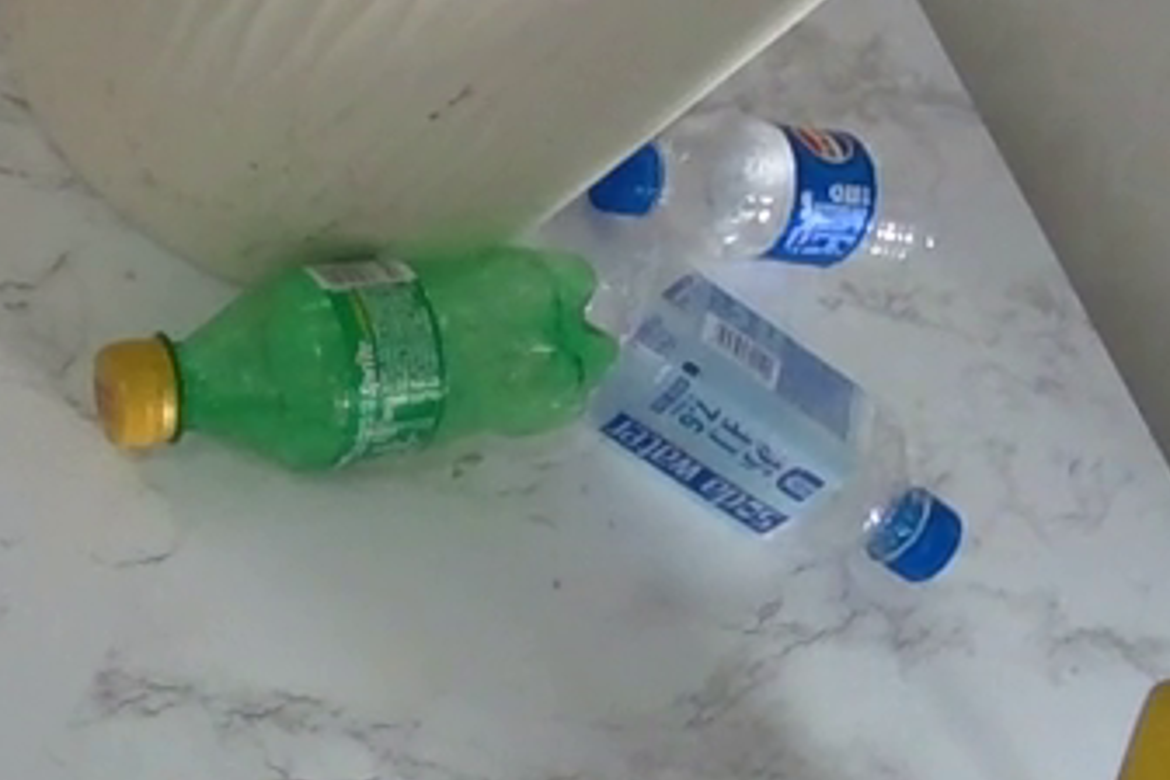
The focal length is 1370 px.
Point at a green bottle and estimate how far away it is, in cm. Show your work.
Pixel: (349, 360)
Endpoints: (97, 406), (588, 320)
Span in the image = √((588 - 97)² + (406 - 320)²) = 498 px
True span ≈ 15.5 cm
Distance = focal length × true span / span in the image = 1370 × 15.5 / 498 = 42.6 cm
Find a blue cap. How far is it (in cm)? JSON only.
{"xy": [917, 541], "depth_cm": 49.6}
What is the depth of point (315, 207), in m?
0.404
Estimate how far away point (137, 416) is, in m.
0.380
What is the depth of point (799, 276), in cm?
60.1
